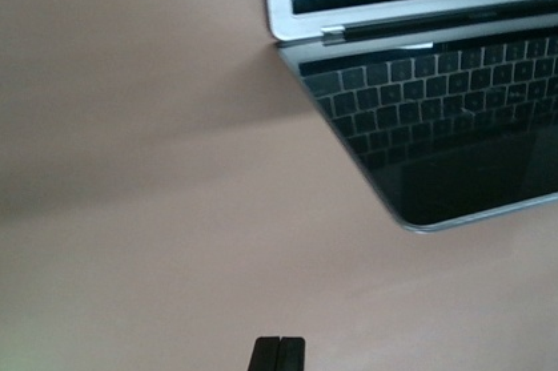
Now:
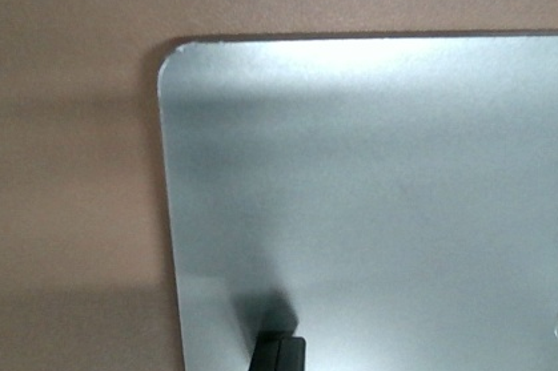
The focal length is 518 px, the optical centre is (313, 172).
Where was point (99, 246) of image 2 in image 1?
out of view
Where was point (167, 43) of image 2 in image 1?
out of view
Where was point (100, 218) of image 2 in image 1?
out of view
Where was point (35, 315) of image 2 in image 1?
out of view
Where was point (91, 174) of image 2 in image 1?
out of view
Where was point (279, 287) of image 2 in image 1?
out of view
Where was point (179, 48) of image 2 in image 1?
out of view
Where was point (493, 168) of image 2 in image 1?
out of view
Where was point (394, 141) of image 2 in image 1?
out of view
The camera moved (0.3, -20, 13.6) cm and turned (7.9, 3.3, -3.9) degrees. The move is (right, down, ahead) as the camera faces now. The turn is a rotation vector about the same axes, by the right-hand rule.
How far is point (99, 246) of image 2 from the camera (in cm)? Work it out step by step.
In image 1: out of view, so can't triangulate
Depth by eye ~ 13.9 cm
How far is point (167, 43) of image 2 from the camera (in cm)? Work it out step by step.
In image 1: out of view, so can't triangulate
Depth by eye ~ 12.2 cm
